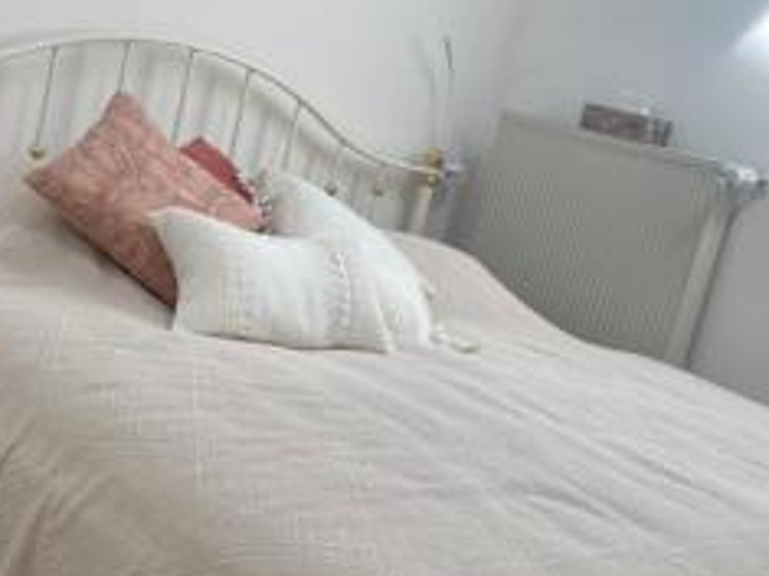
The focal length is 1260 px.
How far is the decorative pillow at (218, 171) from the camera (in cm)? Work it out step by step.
Endpoints: (184, 144), (253, 199)
Physical size ≈ 18.4 cm
Apparent size = √((253 - 184)² + (199 - 144)²) = 88 px
Distance from the camera = focal length × physical size / apparent size = 1260 × 18.4 / 88 = 263.5 cm
